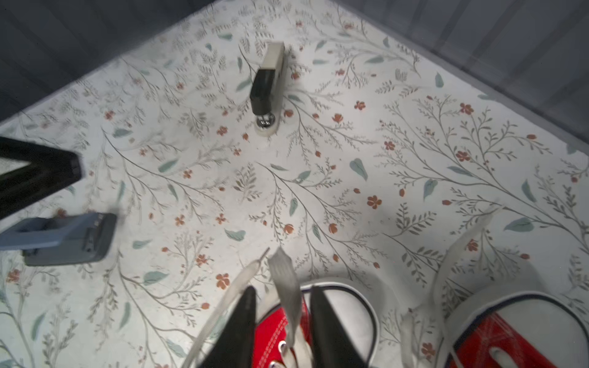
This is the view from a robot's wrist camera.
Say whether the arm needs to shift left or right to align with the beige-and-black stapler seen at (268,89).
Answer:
left
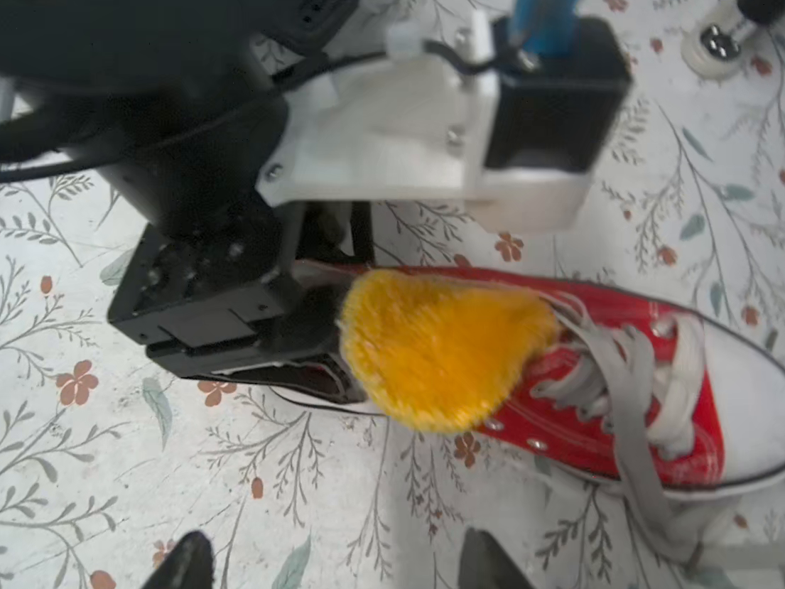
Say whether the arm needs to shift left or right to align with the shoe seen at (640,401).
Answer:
right
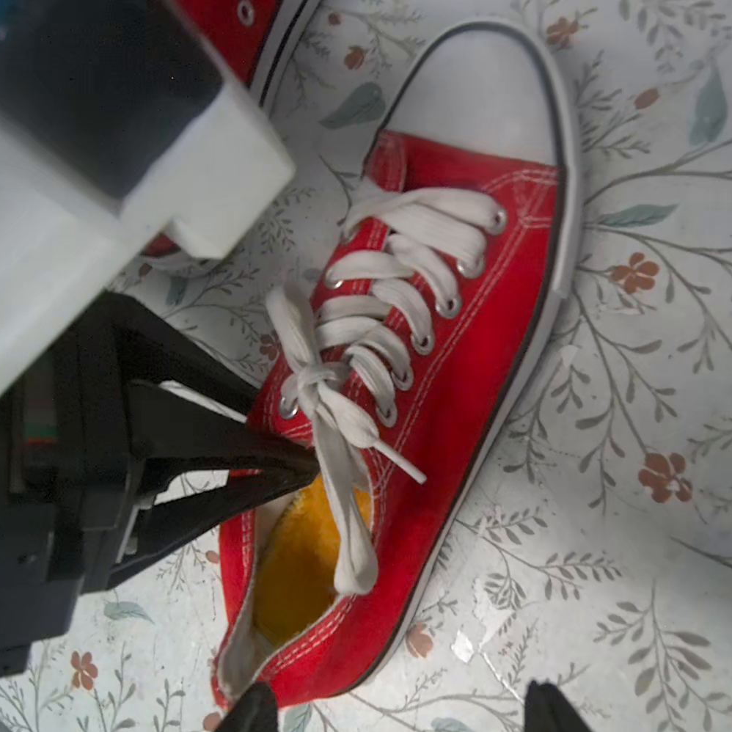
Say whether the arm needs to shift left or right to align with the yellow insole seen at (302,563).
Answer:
left
